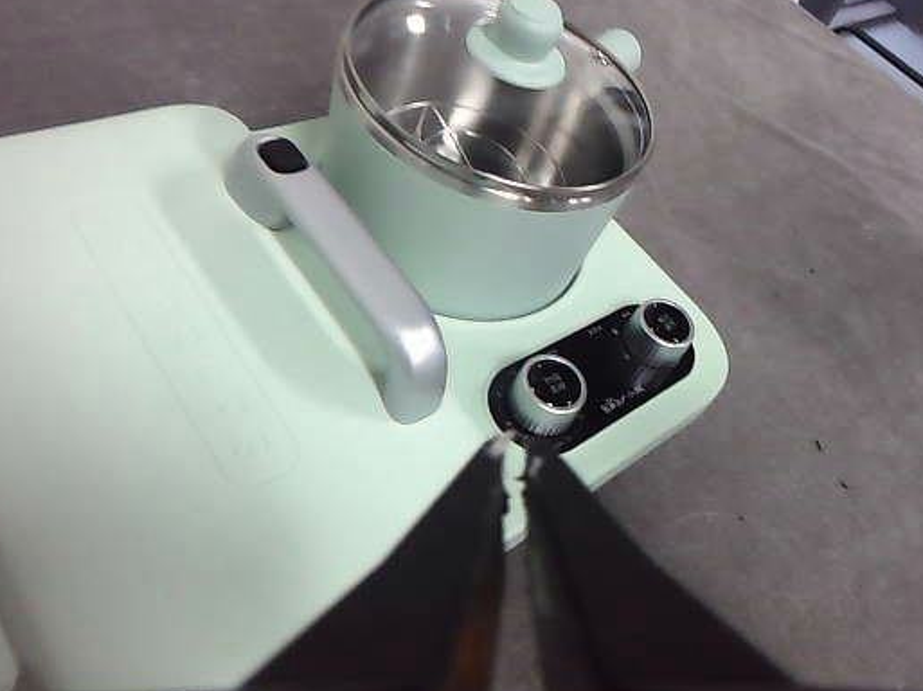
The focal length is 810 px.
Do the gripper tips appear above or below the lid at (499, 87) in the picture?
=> In the picture, the gripper tips are below the lid at (499, 87).
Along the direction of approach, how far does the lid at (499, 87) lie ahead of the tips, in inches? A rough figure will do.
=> 12 inches from the fingertips.
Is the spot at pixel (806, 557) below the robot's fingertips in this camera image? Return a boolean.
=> True.
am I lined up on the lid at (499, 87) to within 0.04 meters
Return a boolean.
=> True
